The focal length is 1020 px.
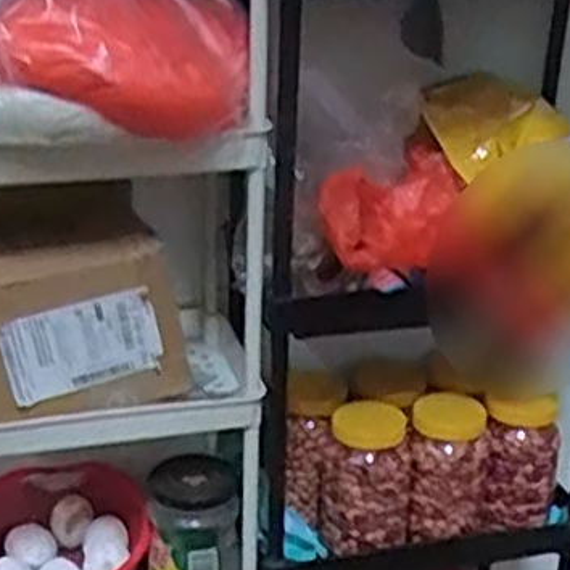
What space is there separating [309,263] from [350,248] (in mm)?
60

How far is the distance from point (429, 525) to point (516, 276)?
269mm

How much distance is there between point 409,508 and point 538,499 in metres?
0.139

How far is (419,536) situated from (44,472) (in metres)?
0.387

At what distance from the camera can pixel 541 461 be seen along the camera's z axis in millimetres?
1001

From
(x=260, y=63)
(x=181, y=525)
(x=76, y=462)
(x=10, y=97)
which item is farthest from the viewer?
(x=76, y=462)

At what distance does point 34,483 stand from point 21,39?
526 mm

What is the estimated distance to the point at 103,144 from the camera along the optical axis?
71.3cm

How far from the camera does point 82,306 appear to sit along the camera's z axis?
0.813 m

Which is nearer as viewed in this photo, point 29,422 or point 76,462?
point 29,422

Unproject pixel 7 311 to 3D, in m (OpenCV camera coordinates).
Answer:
(-0.219, 0.021, 0.802)

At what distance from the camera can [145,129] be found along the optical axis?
0.722 meters

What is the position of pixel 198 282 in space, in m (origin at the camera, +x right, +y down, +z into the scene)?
(-0.083, -0.002, 0.993)

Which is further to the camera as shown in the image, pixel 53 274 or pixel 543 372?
pixel 543 372

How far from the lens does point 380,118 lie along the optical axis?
0.849 meters

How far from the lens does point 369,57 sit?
2.630 ft

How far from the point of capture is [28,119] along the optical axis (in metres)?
0.698

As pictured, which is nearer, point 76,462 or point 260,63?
point 260,63

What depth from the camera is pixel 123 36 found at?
700mm

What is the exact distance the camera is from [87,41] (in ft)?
2.233

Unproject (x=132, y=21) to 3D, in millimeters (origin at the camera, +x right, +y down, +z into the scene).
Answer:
(-105, -181, 718)

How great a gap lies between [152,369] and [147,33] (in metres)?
0.285

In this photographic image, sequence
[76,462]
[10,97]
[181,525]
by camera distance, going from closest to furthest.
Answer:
[10,97], [181,525], [76,462]
